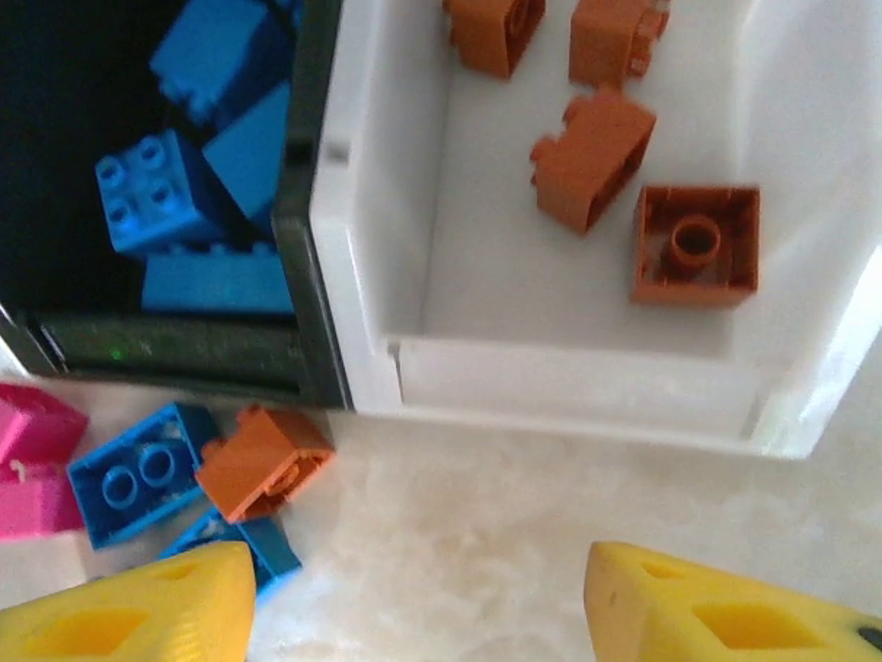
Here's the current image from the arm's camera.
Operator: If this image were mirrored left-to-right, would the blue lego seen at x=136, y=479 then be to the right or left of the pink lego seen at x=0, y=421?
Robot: Left
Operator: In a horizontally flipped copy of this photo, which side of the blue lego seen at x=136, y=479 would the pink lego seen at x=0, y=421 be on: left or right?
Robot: Right
